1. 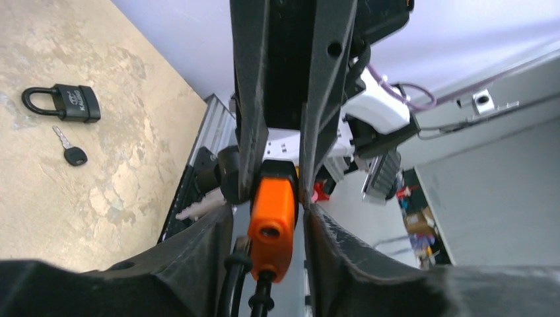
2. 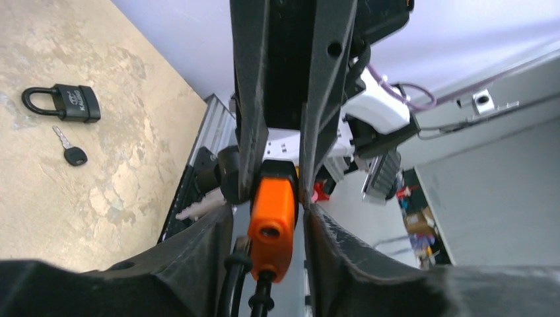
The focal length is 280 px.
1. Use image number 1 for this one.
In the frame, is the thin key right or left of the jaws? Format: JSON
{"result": "left"}
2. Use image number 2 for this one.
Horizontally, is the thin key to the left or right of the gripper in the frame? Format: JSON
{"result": "left"}
